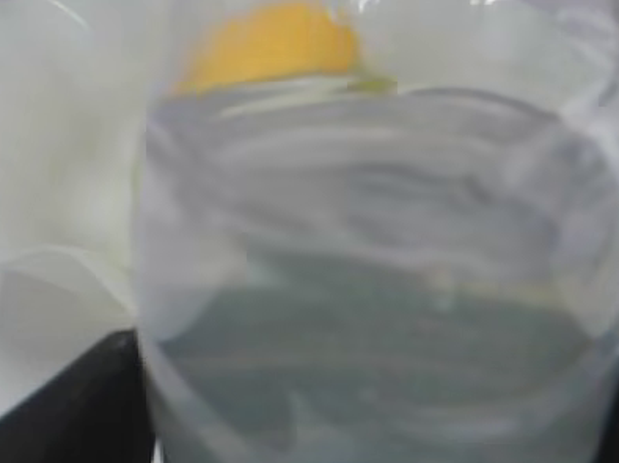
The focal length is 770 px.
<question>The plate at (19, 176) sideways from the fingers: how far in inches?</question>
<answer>Left 4 inches.</answer>
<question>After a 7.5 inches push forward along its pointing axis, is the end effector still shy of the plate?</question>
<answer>No.</answer>
